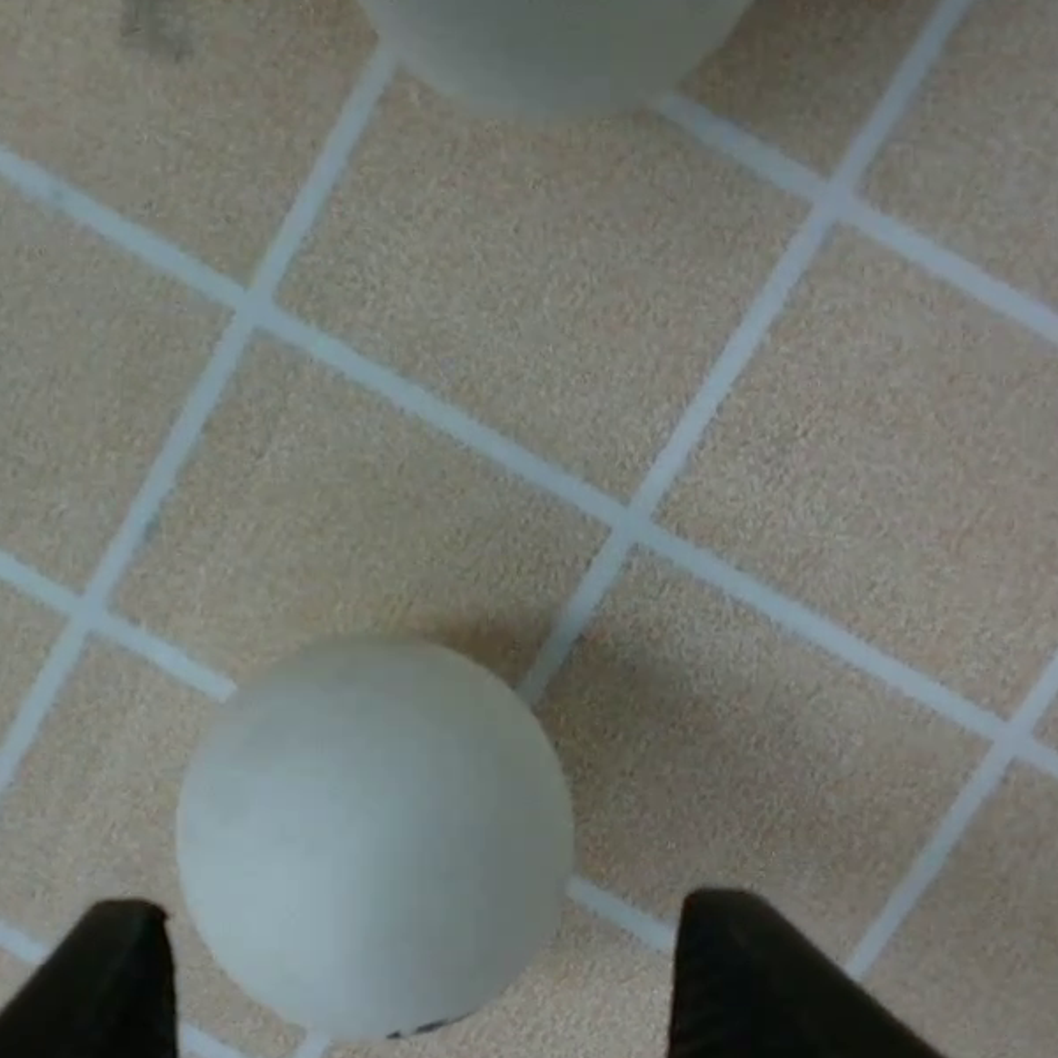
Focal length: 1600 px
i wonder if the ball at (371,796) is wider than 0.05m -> no
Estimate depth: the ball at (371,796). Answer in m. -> 0.146m
